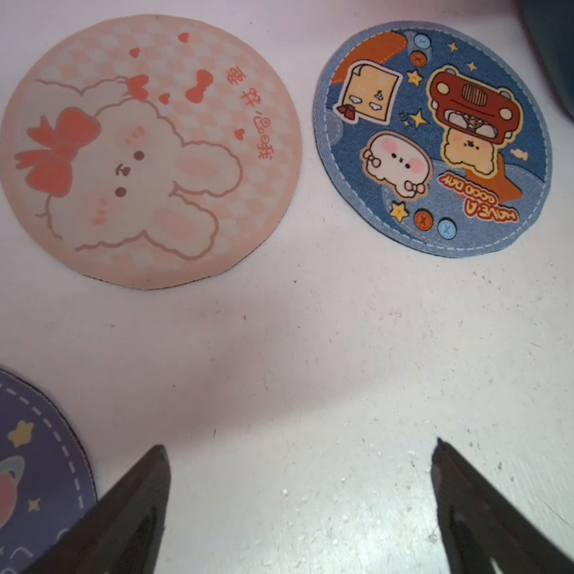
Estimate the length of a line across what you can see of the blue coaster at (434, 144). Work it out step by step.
Actual size: about 18.3 cm
Edge pixels: (341, 47), (524, 231)
Apparent size = sqrt((524 - 341)^2 + (231 - 47)^2) = 260 px
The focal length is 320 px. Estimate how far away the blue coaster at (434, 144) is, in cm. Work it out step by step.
Depth = focal length * actual size / apparent size = 320 * 18.3 / 260 = 22.5 cm
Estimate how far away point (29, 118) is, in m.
0.195
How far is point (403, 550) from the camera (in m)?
0.171
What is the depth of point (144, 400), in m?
0.170
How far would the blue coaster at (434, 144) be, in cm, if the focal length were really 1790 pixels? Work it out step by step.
Depth = focal length * actual size / apparent size = 1790 * 18.3 / 260 = 126.0 cm
